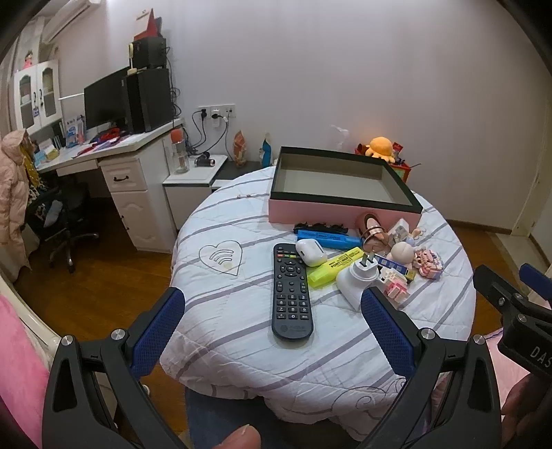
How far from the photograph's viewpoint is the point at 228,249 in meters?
0.310

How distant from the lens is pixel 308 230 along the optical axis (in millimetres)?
338

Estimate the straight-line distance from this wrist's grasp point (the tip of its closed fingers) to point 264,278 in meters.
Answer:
0.144

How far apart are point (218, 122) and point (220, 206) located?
41.14 inches

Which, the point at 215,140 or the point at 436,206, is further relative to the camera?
the point at 436,206

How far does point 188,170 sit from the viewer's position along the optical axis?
1166 millimetres

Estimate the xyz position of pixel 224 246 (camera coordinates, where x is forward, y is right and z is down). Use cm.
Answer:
(31.4, -7.0, 2.8)

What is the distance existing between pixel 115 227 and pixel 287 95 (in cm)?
164.9

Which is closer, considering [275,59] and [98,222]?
[275,59]

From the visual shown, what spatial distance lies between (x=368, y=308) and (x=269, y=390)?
0.158 m

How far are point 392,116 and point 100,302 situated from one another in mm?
2139

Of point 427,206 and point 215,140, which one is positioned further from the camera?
point 215,140

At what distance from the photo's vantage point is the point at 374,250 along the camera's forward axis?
311mm

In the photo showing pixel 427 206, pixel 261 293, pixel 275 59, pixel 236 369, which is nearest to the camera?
pixel 236 369

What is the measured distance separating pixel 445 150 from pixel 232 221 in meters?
1.648

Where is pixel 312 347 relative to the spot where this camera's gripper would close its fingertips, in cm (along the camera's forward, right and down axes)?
(6.7, 4.5, 9.4)

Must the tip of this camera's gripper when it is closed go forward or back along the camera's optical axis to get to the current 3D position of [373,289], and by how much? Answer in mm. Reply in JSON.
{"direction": "back", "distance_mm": 33}

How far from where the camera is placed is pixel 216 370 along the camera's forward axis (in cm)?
20.4

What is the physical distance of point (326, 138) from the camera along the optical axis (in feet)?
3.990

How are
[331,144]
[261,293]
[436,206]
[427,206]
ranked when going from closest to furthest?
[261,293] → [427,206] → [331,144] → [436,206]

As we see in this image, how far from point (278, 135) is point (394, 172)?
3.139 ft

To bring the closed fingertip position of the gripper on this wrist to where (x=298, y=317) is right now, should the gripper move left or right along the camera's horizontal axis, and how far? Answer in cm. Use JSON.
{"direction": "right", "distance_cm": 3.0}

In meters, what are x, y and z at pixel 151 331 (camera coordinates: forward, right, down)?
(0.070, -0.049, 0.043)

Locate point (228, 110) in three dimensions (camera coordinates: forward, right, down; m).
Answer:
(1.158, -0.263, -0.724)

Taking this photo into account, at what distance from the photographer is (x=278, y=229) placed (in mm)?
349

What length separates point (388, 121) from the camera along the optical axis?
1.082 meters

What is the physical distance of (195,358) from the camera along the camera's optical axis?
0.214 metres
